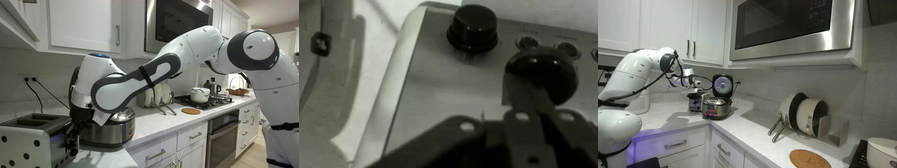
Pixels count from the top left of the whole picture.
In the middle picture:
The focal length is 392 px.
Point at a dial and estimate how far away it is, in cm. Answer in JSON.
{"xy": [473, 26], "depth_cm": 21.3}
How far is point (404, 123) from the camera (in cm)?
18.0
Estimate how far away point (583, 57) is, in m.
0.23
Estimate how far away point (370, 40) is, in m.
0.31
